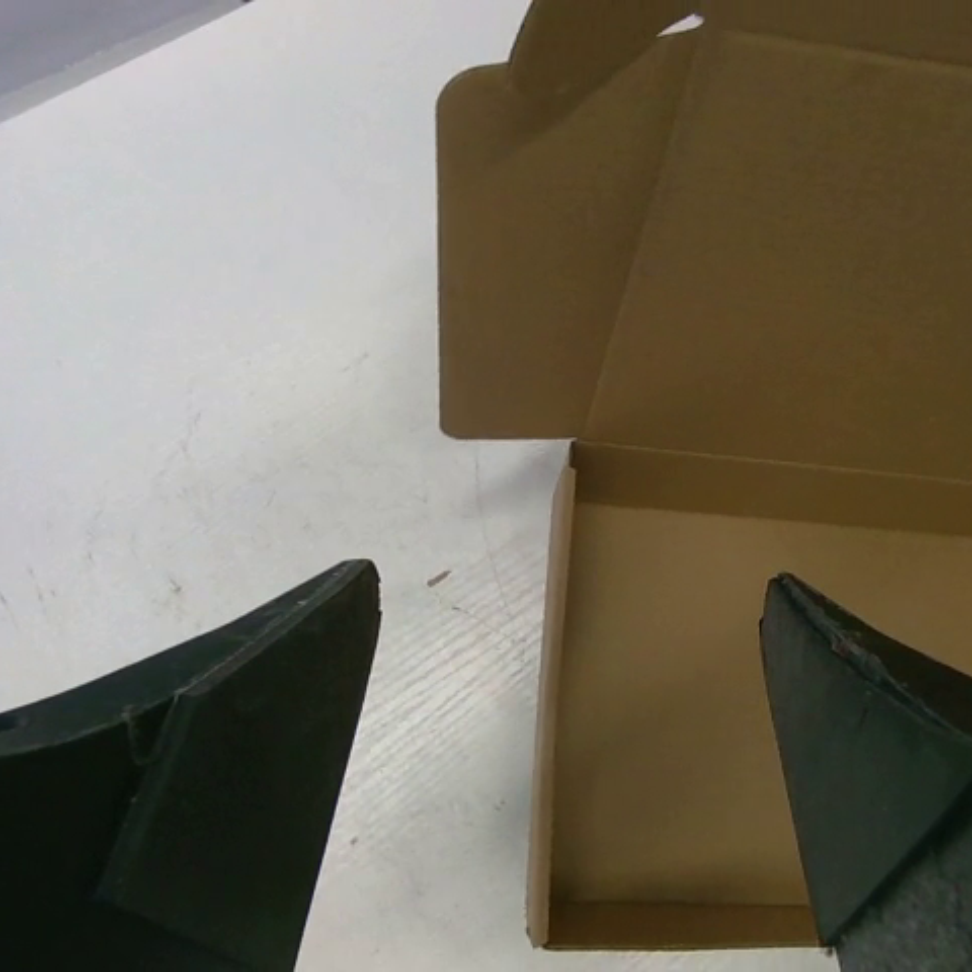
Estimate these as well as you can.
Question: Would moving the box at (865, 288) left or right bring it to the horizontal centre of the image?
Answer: left

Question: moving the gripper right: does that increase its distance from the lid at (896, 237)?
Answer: No.

